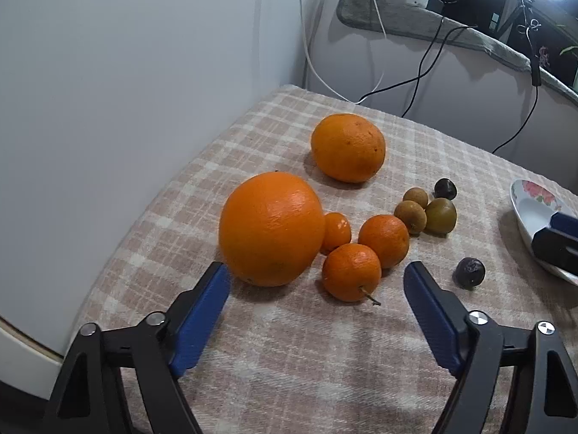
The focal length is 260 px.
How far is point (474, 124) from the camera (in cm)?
50.7
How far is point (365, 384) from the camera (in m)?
0.12
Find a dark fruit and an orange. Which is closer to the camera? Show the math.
Dark fruit: pixel (470, 272), depth ~ 17.2 cm
Orange: pixel (271, 229), depth ~ 13.0 cm
Compare the depths: 13.0 < 17.2
Closer to the camera: orange
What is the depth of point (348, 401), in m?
0.11
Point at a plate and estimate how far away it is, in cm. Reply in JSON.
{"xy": [534, 204], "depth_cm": 26.5}
